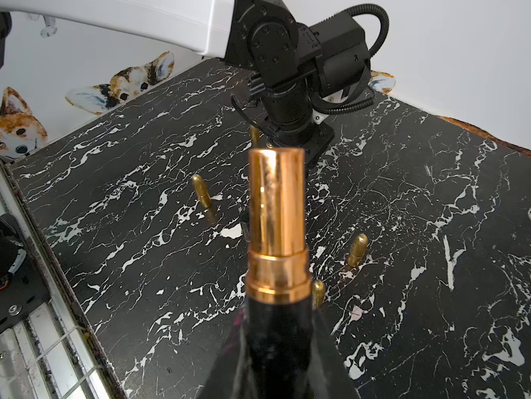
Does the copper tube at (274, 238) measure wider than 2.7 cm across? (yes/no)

no

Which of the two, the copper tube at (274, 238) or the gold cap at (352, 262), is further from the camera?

The gold cap is deeper.

